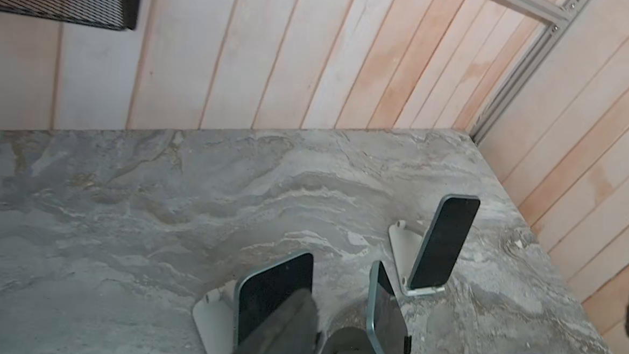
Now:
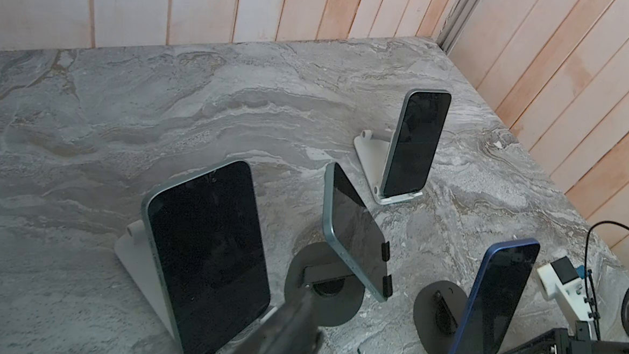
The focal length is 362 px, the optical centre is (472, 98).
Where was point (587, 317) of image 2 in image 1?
out of view
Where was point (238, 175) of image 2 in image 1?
[303, 265]
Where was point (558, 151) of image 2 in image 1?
[578, 256]
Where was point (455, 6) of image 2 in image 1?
[490, 104]
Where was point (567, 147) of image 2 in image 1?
[587, 254]
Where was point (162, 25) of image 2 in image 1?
[251, 113]
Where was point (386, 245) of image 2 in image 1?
[408, 339]
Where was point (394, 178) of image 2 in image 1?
[421, 272]
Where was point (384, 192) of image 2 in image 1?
[411, 284]
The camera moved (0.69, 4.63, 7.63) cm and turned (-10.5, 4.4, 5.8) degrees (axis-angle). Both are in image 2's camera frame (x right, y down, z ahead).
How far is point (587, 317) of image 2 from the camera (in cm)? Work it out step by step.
Match in image 1: out of view, so can't triangulate
Depth ≈ 42.3 cm
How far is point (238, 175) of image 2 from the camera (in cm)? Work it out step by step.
Match in image 1: (303, 265)
Lens distortion: small, but non-square pixels can throw off triangulation
Depth ≈ 29.1 cm
